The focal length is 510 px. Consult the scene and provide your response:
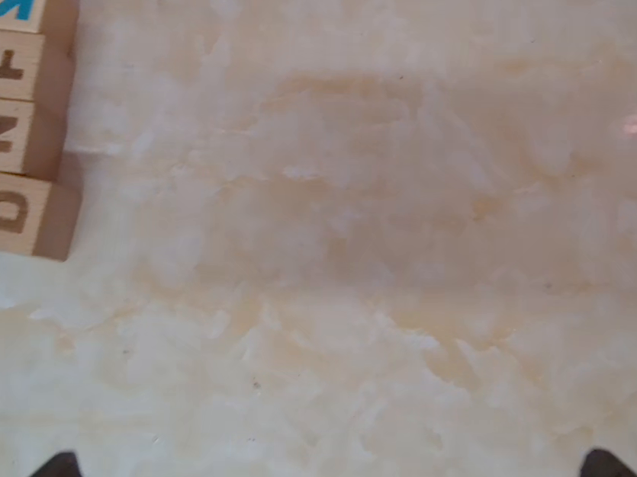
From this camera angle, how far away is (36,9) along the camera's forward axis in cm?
22.8

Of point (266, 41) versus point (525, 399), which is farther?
point (266, 41)

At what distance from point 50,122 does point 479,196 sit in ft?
0.684

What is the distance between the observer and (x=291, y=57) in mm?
261

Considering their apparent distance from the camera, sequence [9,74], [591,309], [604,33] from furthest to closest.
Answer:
[604,33]
[591,309]
[9,74]

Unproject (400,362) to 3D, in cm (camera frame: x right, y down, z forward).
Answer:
(3.8, 5.2, 24.1)

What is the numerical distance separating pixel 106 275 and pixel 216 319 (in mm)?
55

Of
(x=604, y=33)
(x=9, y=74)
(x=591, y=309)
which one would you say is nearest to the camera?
(x=9, y=74)

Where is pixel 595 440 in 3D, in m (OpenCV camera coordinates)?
(0.126, 0.084, 0.239)

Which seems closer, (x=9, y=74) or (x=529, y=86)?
(x=9, y=74)

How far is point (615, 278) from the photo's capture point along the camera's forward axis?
250 millimetres

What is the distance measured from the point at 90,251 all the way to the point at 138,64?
0.300ft

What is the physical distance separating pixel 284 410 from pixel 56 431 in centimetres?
10.0

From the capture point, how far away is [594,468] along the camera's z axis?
0.308 feet

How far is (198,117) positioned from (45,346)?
0.122 metres

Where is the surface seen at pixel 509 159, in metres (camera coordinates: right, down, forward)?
(0.097, -0.038, 0.257)

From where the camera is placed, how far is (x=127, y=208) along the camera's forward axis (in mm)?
247

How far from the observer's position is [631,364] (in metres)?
0.244

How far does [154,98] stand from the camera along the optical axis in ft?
0.838

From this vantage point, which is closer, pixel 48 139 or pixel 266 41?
pixel 48 139

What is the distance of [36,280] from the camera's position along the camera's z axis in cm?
24.1

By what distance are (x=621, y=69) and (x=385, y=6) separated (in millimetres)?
129

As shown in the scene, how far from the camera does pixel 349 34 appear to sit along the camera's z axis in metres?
0.264
